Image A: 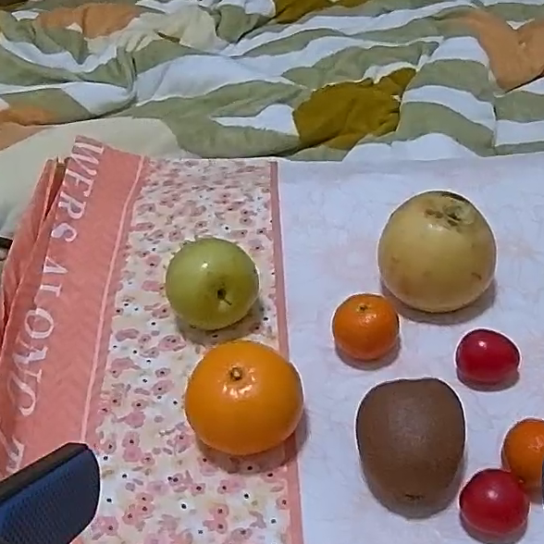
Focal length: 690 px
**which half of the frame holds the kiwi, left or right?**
right

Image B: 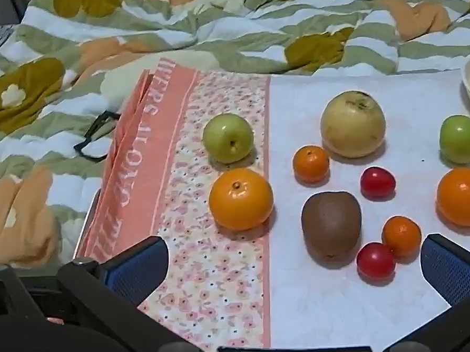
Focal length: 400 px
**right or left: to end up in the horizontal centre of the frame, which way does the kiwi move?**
left

